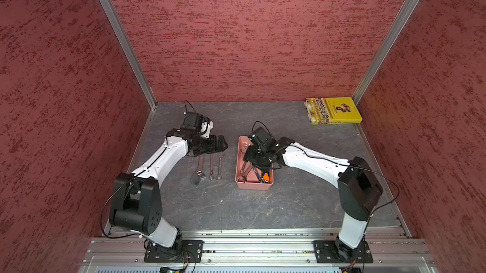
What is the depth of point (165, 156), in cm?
54.2
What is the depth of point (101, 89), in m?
0.821
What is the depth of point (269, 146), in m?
0.698
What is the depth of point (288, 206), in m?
0.864
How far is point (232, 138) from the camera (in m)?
1.076
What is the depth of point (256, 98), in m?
1.247
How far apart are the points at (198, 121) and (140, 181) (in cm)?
30.4
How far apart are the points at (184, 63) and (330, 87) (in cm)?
80.7
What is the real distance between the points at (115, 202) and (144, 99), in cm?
84.9
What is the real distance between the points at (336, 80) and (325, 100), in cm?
12.6
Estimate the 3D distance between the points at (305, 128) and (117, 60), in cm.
96.7
